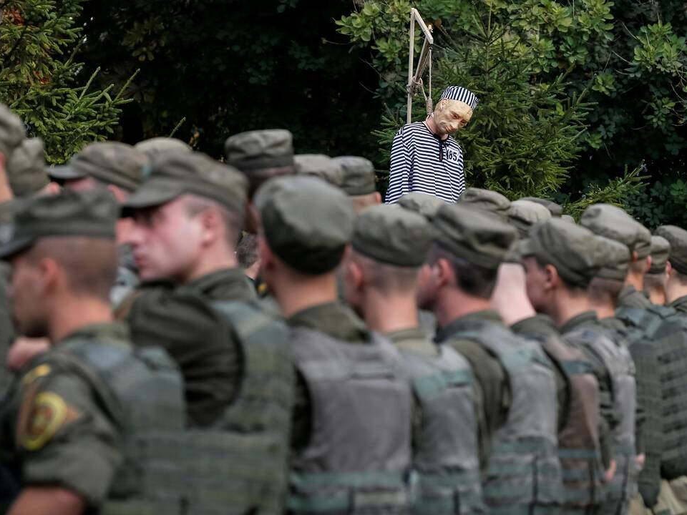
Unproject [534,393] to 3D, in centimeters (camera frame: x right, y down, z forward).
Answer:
(69, 49, 516)

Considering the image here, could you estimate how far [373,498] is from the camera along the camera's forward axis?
419cm

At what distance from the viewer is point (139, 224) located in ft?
13.8

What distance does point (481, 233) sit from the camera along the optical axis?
5164mm

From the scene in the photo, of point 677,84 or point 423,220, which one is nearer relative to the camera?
point 423,220

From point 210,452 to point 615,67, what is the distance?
49.1 ft

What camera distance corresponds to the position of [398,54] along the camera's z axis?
53.7 ft

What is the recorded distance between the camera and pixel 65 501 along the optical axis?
11.2ft

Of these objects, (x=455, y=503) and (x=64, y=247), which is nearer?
(x=64, y=247)

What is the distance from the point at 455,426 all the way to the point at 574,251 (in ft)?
5.58

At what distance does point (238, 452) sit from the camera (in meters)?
3.87

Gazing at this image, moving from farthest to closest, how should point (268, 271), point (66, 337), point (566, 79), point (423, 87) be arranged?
1. point (566, 79)
2. point (423, 87)
3. point (268, 271)
4. point (66, 337)

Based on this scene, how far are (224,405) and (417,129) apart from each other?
6.41 meters

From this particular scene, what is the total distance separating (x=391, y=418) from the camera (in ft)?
14.0

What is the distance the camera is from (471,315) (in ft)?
16.9

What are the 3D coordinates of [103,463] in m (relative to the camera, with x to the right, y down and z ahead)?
(-0.58, 0.49, 3.44)

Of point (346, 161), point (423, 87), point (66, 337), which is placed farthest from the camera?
point (423, 87)

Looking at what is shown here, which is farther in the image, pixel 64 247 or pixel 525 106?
pixel 525 106

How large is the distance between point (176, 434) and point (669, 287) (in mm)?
6191

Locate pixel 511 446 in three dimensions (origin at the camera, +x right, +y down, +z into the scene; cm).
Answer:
(61, 68, 515)

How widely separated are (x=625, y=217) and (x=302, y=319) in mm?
3653

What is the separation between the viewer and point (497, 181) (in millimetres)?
14445

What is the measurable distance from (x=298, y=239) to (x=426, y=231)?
726 millimetres
